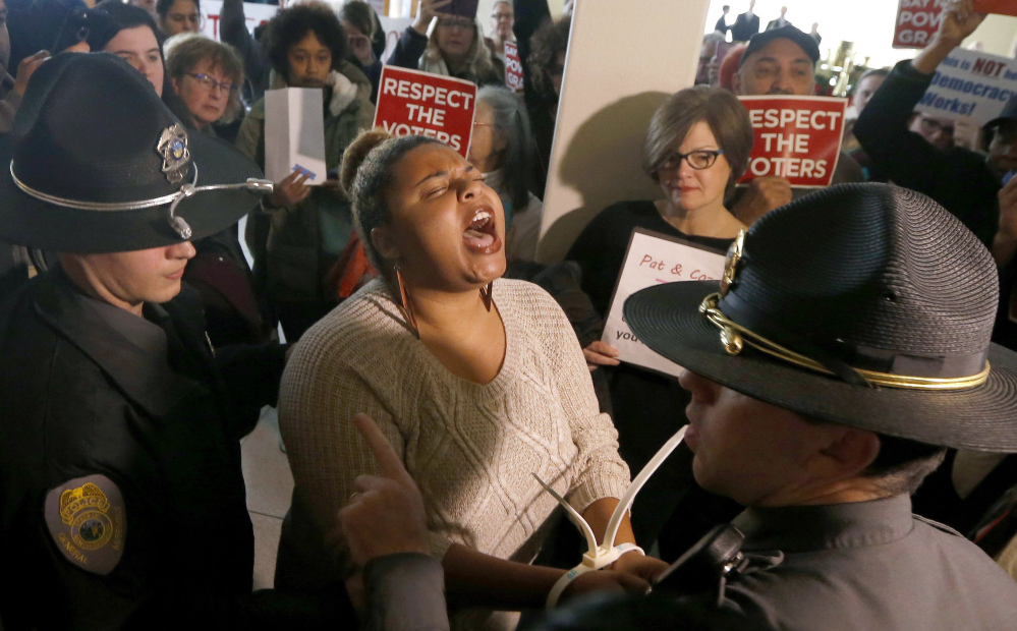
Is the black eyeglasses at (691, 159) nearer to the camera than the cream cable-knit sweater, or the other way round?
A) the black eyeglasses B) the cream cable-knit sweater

B

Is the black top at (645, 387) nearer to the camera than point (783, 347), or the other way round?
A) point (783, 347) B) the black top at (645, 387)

A

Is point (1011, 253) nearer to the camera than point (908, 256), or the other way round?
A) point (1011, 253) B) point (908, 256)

B

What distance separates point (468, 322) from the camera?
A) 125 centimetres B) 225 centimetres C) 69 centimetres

A

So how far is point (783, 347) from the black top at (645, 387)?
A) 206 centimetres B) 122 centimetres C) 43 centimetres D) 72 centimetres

D

